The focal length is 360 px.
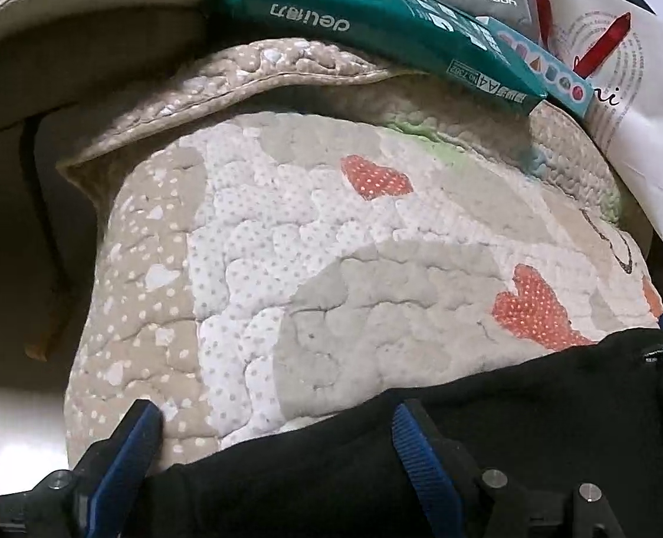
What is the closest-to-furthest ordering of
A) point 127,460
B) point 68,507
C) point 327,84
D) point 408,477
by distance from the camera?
point 68,507 → point 127,460 → point 408,477 → point 327,84

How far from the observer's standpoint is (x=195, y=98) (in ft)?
0.615

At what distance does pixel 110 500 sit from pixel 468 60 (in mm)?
365

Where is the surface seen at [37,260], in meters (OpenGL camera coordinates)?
(-0.459, 0.027, -0.436)

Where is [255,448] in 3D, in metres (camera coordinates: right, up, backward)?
(-0.021, -0.053, -0.096)

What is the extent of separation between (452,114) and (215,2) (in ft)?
0.760

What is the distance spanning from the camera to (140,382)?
11.1 centimetres

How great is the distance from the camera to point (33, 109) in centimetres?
14.7

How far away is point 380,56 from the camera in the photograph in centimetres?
26.5

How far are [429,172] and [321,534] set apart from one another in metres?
0.225

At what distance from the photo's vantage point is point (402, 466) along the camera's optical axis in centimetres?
9.5

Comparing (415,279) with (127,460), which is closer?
(127,460)

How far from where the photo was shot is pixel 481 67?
0.276 meters

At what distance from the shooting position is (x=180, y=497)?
78mm

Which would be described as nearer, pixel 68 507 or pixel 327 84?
pixel 68 507

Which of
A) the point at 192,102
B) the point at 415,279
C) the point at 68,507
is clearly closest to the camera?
the point at 68,507

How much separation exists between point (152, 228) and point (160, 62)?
13.4cm

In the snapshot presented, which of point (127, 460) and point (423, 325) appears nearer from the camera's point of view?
point (127, 460)

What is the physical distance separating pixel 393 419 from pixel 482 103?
33.9 centimetres

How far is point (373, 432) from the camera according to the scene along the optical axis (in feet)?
0.348

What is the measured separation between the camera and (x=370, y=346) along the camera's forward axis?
5.16 inches

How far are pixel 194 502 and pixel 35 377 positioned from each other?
0.447 meters

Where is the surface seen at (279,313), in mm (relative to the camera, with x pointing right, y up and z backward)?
(-19, -16, -129)
